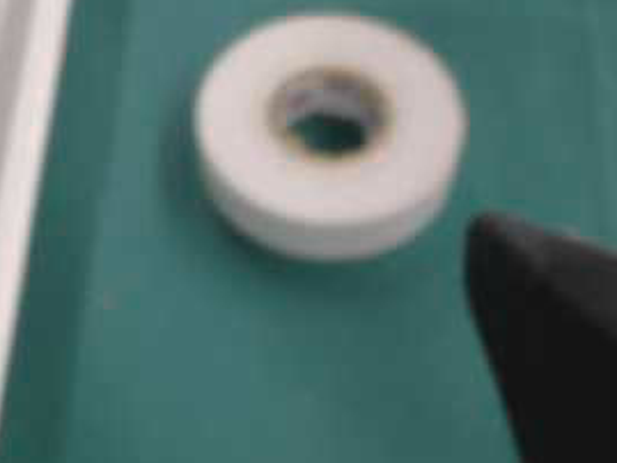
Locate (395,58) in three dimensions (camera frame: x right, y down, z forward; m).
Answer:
(0.026, -0.051, 0.433)

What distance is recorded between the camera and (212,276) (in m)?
0.41

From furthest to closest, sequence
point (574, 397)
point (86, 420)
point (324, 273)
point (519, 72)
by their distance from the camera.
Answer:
point (519, 72)
point (324, 273)
point (86, 420)
point (574, 397)

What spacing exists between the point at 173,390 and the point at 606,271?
10.26 inches

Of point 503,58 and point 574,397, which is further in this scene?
point 503,58

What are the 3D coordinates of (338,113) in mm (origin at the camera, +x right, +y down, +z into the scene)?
(9, -35, 438)

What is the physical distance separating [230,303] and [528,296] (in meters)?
0.26

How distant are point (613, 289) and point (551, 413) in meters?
0.02

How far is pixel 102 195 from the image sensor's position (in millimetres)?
421

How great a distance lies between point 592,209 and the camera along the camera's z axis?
0.43 m

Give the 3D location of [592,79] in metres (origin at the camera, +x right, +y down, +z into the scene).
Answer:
(0.088, -0.047, 0.458)

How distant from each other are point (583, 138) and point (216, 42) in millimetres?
116

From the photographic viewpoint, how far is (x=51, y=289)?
40.2cm

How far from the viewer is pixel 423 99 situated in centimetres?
42.4

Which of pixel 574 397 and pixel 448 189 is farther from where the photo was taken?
pixel 448 189

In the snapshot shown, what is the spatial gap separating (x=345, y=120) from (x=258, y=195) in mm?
49

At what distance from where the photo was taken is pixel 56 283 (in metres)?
0.40

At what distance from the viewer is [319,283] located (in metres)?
0.41

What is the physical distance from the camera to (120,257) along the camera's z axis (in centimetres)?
41.0

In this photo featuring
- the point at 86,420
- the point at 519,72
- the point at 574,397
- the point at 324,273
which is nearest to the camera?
the point at 574,397

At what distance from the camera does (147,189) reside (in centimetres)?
42.4

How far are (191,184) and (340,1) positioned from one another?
8.7 cm

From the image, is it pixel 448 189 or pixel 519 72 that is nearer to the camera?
pixel 448 189
